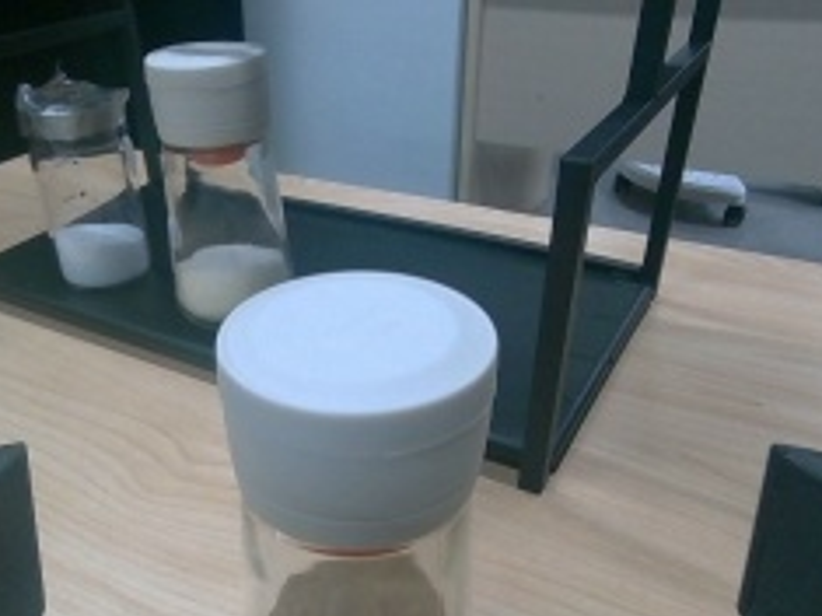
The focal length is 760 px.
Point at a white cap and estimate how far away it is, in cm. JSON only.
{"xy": [355, 348], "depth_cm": 14.5}
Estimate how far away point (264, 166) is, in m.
0.378
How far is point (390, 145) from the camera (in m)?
1.799
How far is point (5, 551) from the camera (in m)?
0.084
